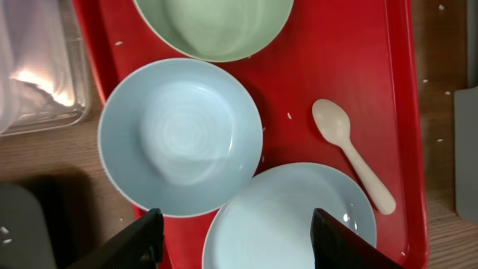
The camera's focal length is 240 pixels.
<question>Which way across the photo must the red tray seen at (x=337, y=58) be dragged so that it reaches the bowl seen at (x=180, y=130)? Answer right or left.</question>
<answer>left</answer>
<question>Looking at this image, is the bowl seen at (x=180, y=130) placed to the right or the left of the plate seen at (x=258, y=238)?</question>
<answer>left</answer>
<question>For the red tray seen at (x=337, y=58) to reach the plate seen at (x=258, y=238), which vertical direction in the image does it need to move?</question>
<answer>down</answer>
